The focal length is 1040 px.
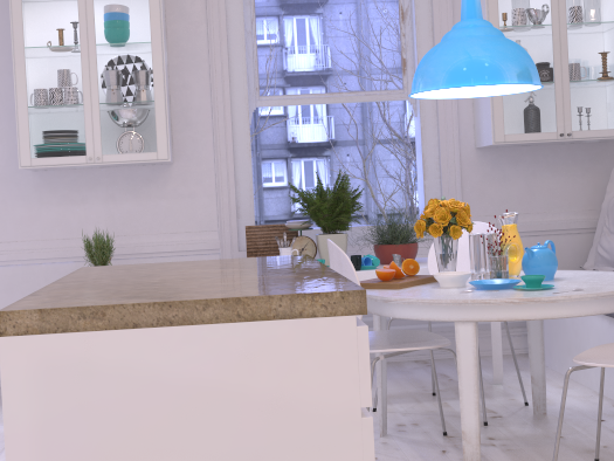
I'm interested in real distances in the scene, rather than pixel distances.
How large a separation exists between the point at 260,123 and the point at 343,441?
7692 millimetres

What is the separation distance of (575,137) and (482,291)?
93.5 inches

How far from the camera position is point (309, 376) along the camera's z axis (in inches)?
73.2

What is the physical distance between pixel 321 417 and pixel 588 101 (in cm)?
442

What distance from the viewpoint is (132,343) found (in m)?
1.83

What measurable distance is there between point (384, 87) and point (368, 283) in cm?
246

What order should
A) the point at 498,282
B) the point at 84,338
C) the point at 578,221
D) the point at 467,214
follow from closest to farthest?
1. the point at 84,338
2. the point at 498,282
3. the point at 467,214
4. the point at 578,221

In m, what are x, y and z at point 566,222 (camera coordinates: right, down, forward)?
(1.55, -0.05, 6.25)

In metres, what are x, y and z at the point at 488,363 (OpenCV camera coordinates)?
(1.03, 0.75, 5.94)

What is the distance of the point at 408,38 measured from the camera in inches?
248

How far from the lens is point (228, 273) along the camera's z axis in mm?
2434

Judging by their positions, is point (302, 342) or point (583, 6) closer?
point (302, 342)

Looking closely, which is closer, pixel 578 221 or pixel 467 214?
pixel 467 214

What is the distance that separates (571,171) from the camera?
247 inches

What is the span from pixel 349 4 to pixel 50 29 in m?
1.81

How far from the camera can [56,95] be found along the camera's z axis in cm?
560

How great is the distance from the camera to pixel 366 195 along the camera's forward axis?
953 centimetres

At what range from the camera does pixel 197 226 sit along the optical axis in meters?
6.08

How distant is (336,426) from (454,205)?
96.1 inches

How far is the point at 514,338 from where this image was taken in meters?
6.26

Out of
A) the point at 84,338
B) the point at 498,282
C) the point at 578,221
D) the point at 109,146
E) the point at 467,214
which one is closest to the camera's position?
the point at 84,338

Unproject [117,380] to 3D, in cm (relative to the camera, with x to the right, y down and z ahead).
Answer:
(-34, 27, 183)

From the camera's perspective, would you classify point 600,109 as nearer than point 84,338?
No
